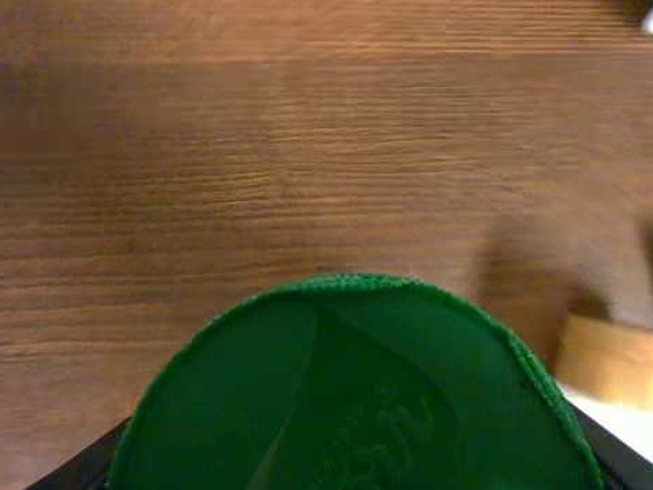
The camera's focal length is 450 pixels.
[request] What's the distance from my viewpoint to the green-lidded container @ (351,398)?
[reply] 6.2 centimeters
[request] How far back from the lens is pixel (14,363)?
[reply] 16.7 centimeters
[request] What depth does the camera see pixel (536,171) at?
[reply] 18.1 centimeters
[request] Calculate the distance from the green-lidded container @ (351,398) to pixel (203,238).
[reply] 12.2 centimeters
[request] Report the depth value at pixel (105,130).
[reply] 17.0 centimeters
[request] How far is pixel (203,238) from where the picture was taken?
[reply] 17.1 centimeters
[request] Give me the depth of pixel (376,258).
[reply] 17.6 centimeters
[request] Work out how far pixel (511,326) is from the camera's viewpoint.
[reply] 18.0 centimeters
